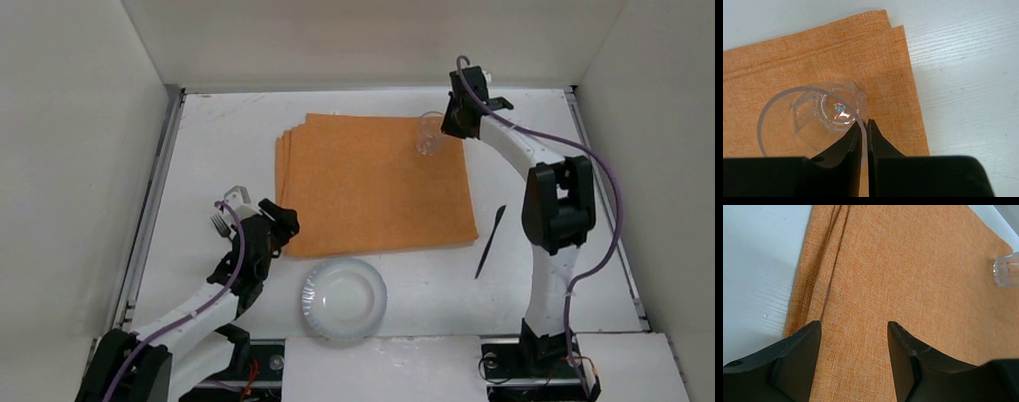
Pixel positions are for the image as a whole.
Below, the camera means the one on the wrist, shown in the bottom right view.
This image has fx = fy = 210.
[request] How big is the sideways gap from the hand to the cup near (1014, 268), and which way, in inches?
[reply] 11.6 in to the right.
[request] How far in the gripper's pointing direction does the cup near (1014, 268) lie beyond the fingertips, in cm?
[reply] Estimated 21.9 cm.
